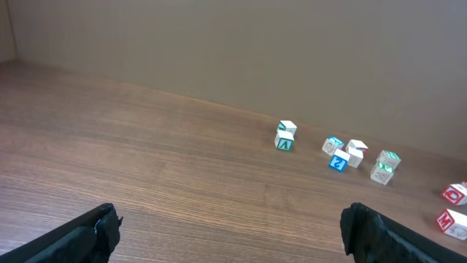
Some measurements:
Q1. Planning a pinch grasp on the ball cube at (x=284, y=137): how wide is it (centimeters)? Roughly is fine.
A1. 4 centimeters

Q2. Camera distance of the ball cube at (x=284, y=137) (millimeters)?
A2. 486 millimeters

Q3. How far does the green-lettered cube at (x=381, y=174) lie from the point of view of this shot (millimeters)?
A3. 466 millimeters

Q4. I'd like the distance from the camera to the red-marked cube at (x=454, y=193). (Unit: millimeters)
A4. 462 millimeters

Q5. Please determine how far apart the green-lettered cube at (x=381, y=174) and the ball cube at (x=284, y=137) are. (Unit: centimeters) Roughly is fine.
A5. 20 centimeters

